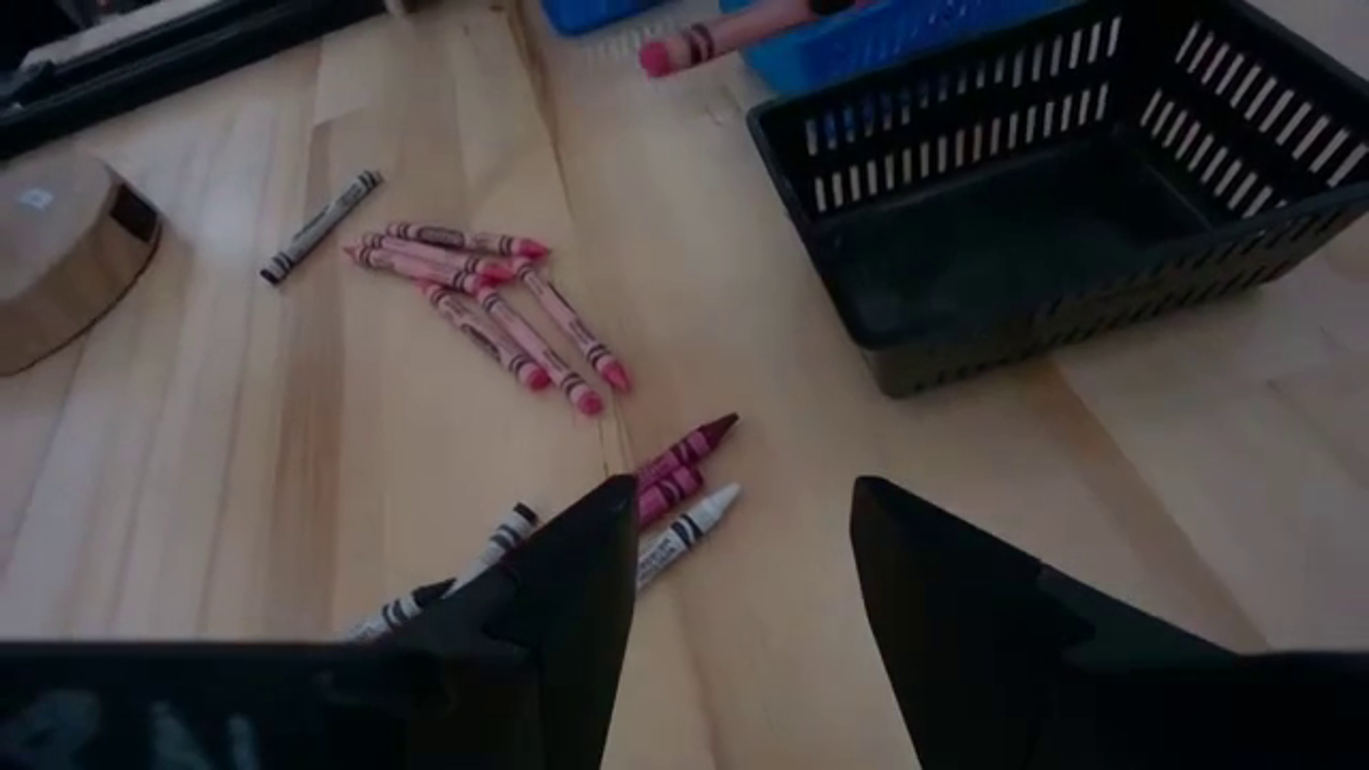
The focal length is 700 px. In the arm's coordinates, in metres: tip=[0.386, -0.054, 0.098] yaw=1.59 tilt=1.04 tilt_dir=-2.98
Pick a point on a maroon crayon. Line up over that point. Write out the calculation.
Maroon crayon: pixel (700, 441)
Spot straight below the gripper: (818, 685)
Offset right in the picture ≈ -0.029 m
Offset up in the picture ≈ 0.075 m
Picture right, in the arm's axes = (cos(yaw), sin(yaw)) = (cos(1.59), sin(1.59)) = (-0.019, 1.000)
Picture up, in the arm's axes = (-sin(yaw), cos(yaw)) = (-1.000, -0.019)
Move = offset right · picture right + offset up · picture up = -0.029 · (-0.019, 1.000) + 0.075 · (-1.000, -0.019) = (-0.074, -0.030) m
Goal = tip + move = (0.386, -0.054) + (-0.074, -0.030) = (0.312, -0.084) m
Length of the move = √((-0.074)² + (-0.030)²) = 0.080 m
Lined up to begin with (within 0.02 m)? 0.080 ≥ 0.02, so no
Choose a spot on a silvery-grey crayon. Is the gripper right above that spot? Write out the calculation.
Silvery-grey crayon: pixel (687, 531)
Spot straight below the gripper: (818, 685)
Offset right in the picture ≈ -0.034 m
Offset up in the picture ≈ 0.045 m
Picture right, in the arm's axes = (cos(yaw), sin(yaw)) = (cos(1.59), sin(1.59)) = (-0.019, 1.000)
Picture up, in the arm's axes = (-sin(yaw), cos(yaw)) = (-1.000, -0.019)
Move = offset right · picture right + offset up · picture up = -0.034 · (-0.019, 1.000) + 0.045 · (-1.000, -0.019) = (-0.044, -0.035) m
Goal = tip + move = (0.386, -0.054) + (-0.044, -0.035) = (0.342, -0.089) m
Length of the move = √((-0.044)² + (-0.035)²) = 0.056 m
Lined up (within 0.02 m)? 0.056 ≥ 0.02, so no
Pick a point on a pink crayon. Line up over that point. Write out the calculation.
Pink crayon: pixel (493, 341)
Spot straight below the gripper: (818, 685)
Offset right in the picture ≈ -0.111 m
Offset up in the picture ≈ 0.131 m
Picture right, in the arm's axes = (cos(yaw), sin(yaw)) = (cos(1.59), sin(1.59)) = (-0.019, 1.000)
Picture up, in the arm's axes = (-sin(yaw), cos(yaw)) = (-1.000, -0.019)
Move = offset right · picture right + offset up · picture up = -0.111 · (-0.019, 1.000) + 0.131 · (-1.000, -0.019) = (-0.129, -0.113) m
Goal = tip + move = (0.386, -0.054) + (-0.129, -0.113) = (0.257, -0.167) m
Length of the move = √((-0.129)² + (-0.113)²) = 0.171 m
Lined up to begin with (within 0.02 m)? 0.171 ≥ 0.02, so no
